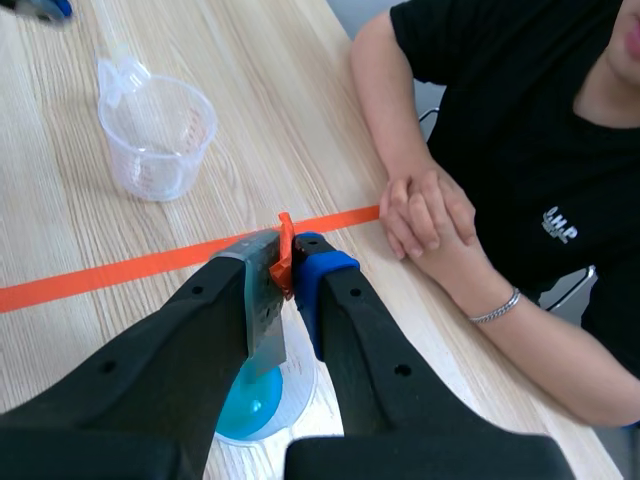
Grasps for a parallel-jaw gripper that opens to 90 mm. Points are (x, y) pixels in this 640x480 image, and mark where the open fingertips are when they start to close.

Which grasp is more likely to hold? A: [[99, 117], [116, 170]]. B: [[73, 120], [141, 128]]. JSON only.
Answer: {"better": "B", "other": "finger_hits_object"}

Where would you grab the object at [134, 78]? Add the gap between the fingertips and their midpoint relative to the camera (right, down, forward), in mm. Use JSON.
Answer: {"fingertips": [[69, 146], [142, 140]], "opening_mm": 56, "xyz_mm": [-183, -79, 325]}

